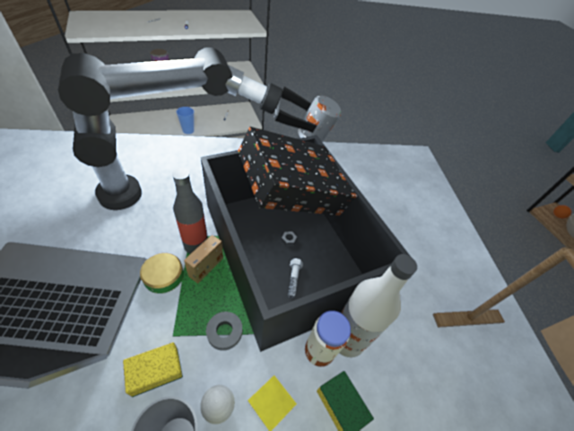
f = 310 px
(1) Can you tell how far the surface at 334,382 is from the camera? I need it in metres.
Solution: From the lens, the surface at 334,382 is about 0.548 m away.
(2) Need the camera-distance difference: the box at pixel 293,174 minus the ball at pixel 217,404. I need it in metres.
Solution: In this image, the box at pixel 293,174 is behind the ball at pixel 217,404 by roughly 0.105 m.
(3) What's farther from the viewpoint: the surface at 273,387 or the bolt at pixel 295,267?
Solution: Of the surface at 273,387 and the bolt at pixel 295,267, the more remote from the camera is the bolt at pixel 295,267.
(4) How far into the scene is the surface at 285,77, counting from the camera? I need it in metres.
Solution: Seen from the camera, the surface at 285,77 lies at a depth of 2.556 m.
(5) camera-to-surface at 203,317 minus camera-to-surface at 331,349? I need it in metres.
Solution: The surface at 203,317 is farther from the camera than the surface at 331,349 by 0.124 m.
(6) Is the distance from the camera to the surface at 108,143 smaller than the distance from the camera to the surface at 230,402? True or false?
Solution: False
